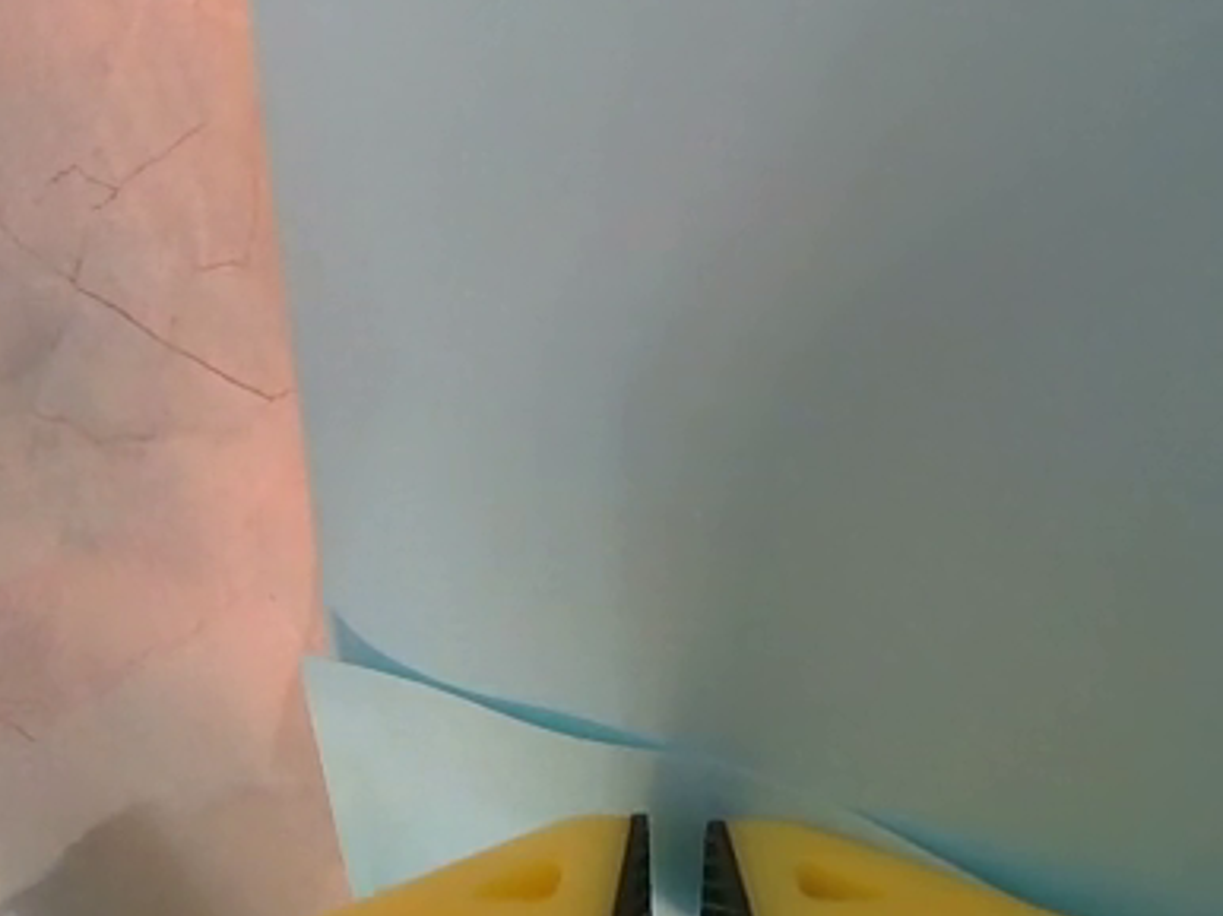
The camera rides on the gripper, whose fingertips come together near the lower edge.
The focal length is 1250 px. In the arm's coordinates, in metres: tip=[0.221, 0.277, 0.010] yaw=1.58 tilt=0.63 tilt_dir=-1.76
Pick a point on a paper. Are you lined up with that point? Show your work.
Paper: at (983, 182)
Where the gripper would land if it went straight down: (699, 862)
Offset right in the picture ≈ 0.018 m
Offset up in the picture ≈ 0.053 m
Picture right, in the arm's axes = (cos(yaw), sin(yaw)) = (cos(1.58), sin(1.58)) = (-0.009, 1.000)
Picture up, in the arm's axes = (-sin(yaw), cos(yaw)) = (-1.000, -0.009)
Move = offset right · picture right + offset up · picture up = 0.018 · (-0.009, 1.000) + 0.053 · (-1.000, -0.009) = (-0.053, 0.018) m
Goal = tip + move = (0.221, 0.277) + (-0.053, 0.018) = (0.168, 0.295) m
Distance to move = √((-0.053)² + 0.018²) = 0.056 m
Lined up (within 0.02 m)? 0.056 ≥ 0.02, so no
